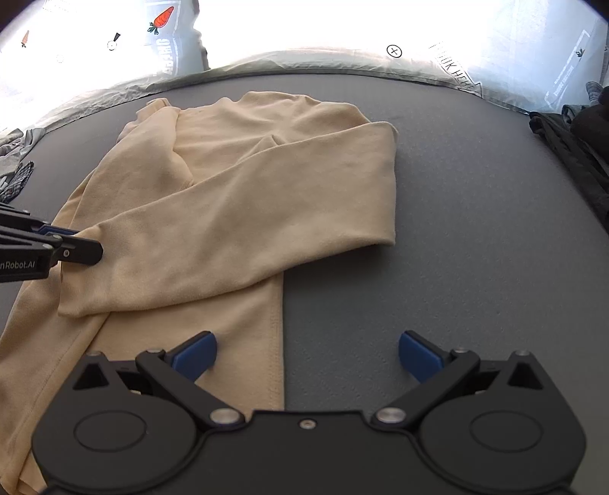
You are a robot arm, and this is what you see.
I'm trying to tell which is farther from the camera, the spot at pixel <104, 308> or the spot at pixel <166, 227>.
The spot at pixel <166, 227>

distance camera the spot at pixel <313, 264>
7.3 inches

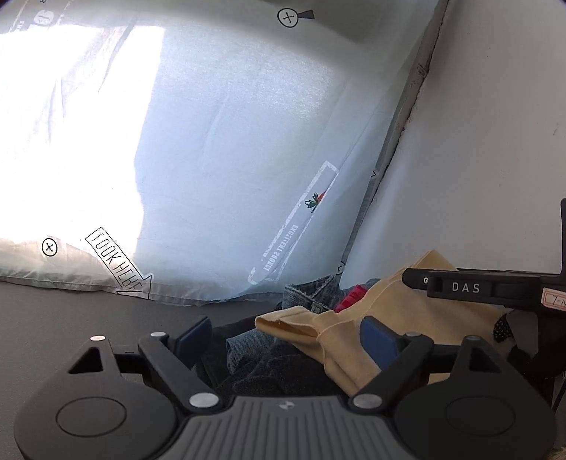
I'm trying to tell which is farther from the camera, the spot at pixel <270, 175> or the spot at pixel <343, 244>.
The spot at pixel <343, 244>

distance camera the spot at pixel <267, 178>
13.4 inches

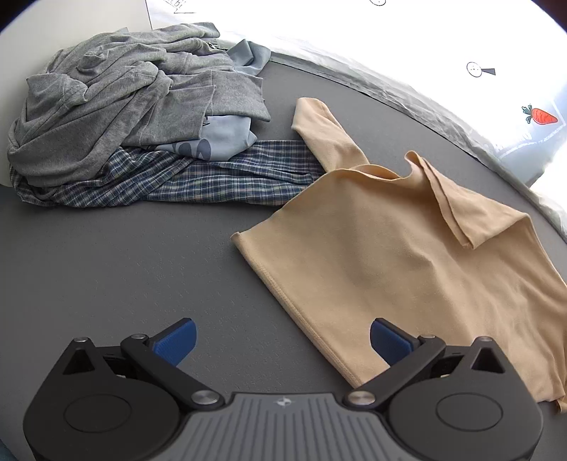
I'm trying to tell which is farther from the camera, the spot at pixel <302, 438> or the spot at pixel <195, 183>.
The spot at pixel <195, 183>

distance camera the spot at pixel <123, 176>
9.8 inches

